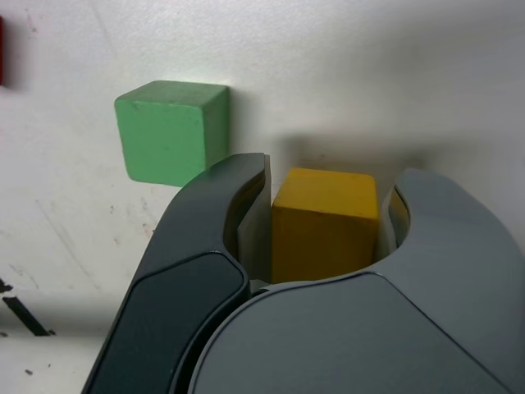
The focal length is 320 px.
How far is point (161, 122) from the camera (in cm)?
13.5
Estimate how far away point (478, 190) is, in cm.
16.9
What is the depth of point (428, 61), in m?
0.142
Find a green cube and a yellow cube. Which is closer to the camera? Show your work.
Green cube: at (174, 123), depth ~ 13.4 cm
Yellow cube: at (325, 217), depth ~ 11.3 cm
Depths: 11.3 < 13.4
Closer to the camera: yellow cube
